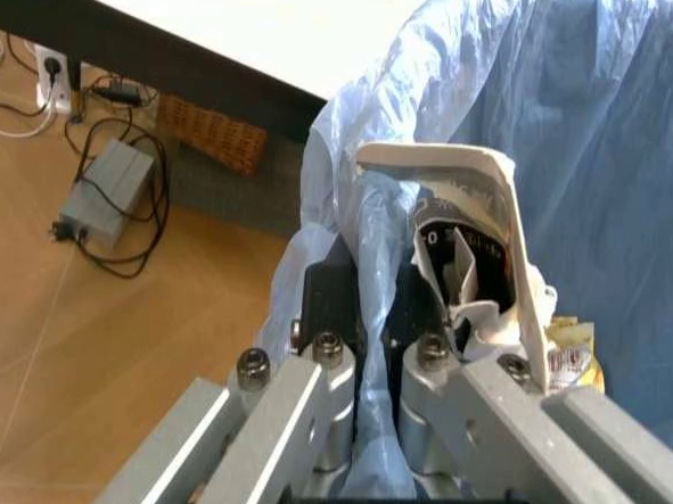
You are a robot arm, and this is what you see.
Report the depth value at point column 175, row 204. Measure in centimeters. 109.3 centimeters
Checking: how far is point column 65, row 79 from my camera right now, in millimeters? 1006 millimeters
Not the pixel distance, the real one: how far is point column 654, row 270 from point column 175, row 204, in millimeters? 1115 millimeters
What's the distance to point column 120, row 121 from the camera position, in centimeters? 115.1 centimeters
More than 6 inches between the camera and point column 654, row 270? yes
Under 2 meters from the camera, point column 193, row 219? yes
